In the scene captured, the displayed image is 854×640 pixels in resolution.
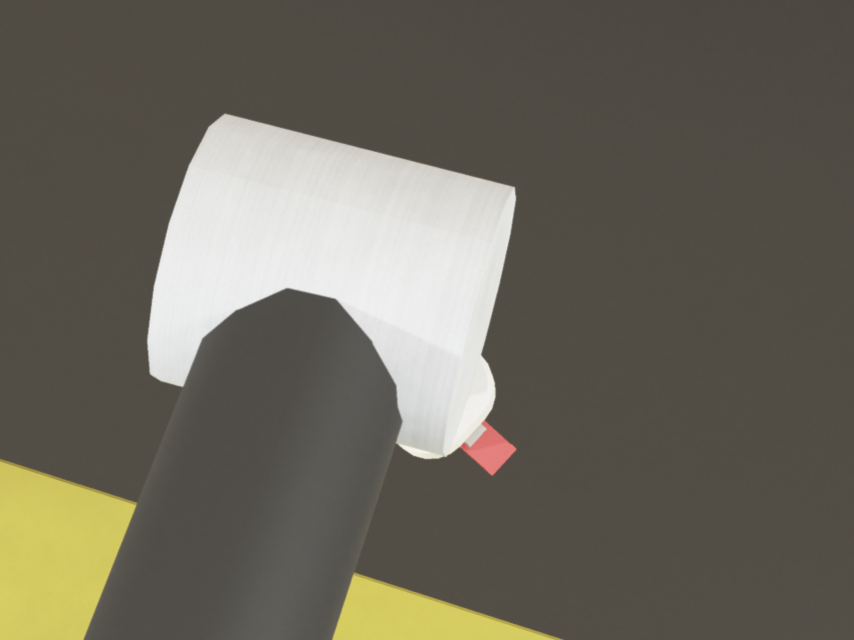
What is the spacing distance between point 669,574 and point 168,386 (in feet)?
1.753

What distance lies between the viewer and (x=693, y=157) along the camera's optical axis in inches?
93.70

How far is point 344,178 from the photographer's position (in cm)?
79.4

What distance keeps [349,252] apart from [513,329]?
1.538 metres

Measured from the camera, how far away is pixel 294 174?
0.792m

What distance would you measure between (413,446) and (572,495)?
1.442 metres

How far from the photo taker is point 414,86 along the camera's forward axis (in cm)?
240.8

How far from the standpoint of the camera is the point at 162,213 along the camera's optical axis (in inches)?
92.71

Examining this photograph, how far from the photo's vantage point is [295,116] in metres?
2.395

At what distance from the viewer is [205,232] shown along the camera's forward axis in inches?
30.71

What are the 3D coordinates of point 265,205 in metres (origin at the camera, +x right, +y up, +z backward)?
(-0.056, 0.039, -0.783)

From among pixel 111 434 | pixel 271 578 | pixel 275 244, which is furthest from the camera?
pixel 111 434

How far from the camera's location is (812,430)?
2273mm

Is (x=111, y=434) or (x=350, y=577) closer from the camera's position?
(x=350, y=577)

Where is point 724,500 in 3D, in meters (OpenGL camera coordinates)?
(0.295, -0.178, -2.247)

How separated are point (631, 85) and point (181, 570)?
1.752 metres

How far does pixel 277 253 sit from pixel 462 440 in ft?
0.725

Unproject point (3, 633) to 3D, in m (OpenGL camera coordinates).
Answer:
(-0.231, -0.171, -1.239)

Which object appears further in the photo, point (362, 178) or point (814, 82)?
point (814, 82)

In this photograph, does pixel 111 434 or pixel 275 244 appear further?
pixel 111 434

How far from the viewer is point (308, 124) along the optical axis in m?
2.392

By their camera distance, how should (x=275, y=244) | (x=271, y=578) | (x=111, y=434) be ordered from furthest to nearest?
(x=111, y=434), (x=275, y=244), (x=271, y=578)

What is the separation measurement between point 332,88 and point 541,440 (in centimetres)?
44.7
